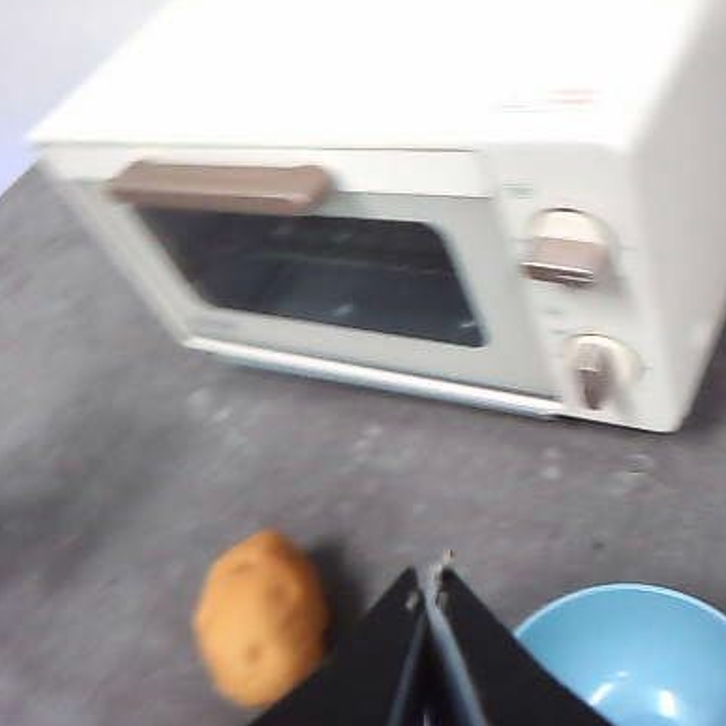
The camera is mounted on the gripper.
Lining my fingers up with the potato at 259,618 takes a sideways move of 0.082 metres left.
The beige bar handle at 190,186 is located 0.331 metres from the end effector's fingertips.
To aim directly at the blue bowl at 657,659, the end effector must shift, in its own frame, down.
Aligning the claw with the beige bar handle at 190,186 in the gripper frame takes 0.114 metres left and 0.032 metres up.
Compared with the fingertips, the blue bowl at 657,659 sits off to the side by 0.103 metres right.
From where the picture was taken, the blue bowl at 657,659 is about 0.377 metres away.
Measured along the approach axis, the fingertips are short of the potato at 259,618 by 0.239 metres.
